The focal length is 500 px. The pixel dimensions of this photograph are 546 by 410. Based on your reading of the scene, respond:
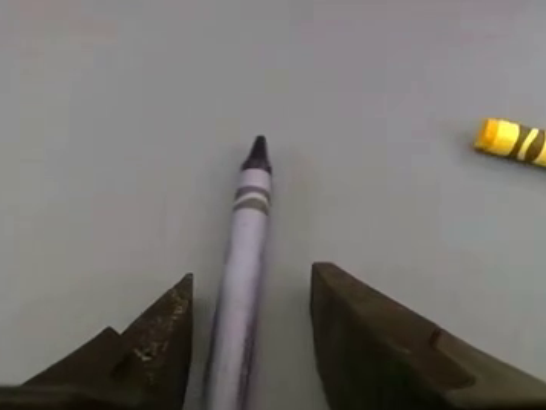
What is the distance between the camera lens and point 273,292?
10.1cm

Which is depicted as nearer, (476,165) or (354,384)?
(354,384)

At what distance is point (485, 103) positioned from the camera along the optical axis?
13.7cm

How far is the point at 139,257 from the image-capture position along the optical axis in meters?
0.101

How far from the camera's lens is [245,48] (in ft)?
0.453

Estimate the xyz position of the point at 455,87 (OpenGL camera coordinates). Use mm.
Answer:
(47, 31, -138)

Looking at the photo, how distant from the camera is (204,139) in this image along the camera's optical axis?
0.120 meters

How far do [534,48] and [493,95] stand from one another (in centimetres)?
2.5

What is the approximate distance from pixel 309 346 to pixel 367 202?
0.036 meters

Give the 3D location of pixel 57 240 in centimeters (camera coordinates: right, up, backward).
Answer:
(-4.6, -0.8, -10.1)

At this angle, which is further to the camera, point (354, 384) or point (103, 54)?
point (103, 54)

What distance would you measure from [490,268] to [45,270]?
93 mm

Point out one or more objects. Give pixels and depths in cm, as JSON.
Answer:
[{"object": "blue-purple crayon", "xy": [240, 251], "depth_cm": 9.9}]

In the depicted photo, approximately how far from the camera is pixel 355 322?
8.3 cm

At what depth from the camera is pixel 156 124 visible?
12.0cm

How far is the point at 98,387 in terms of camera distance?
0.179ft

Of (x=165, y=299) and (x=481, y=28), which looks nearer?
(x=165, y=299)

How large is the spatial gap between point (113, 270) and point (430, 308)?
64 millimetres
